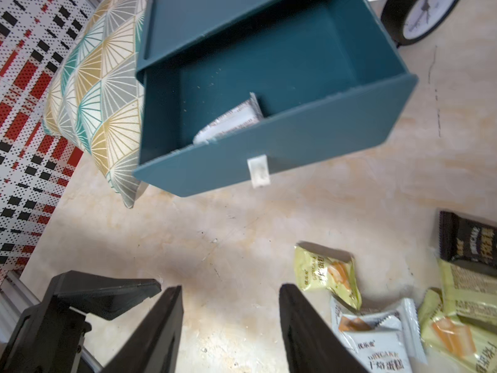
Which is the closer one to the gripper tips, the black packet at column 470, row 238 or the white packet at column 245, row 115? the white packet
sideways offset the small pale yellow packet at column 320, row 272 vs gripper right by 11.1 centimeters
How far is the small pale yellow packet at column 320, row 272 beyond where the jaws currently end, along the gripper axis? 12.1 centimeters
